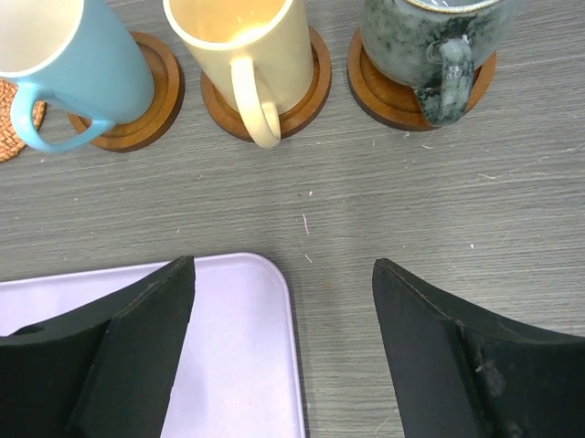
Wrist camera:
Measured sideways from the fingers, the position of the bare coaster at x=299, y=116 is 11 millimetres to the right.
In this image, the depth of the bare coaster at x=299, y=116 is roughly 282 millimetres.
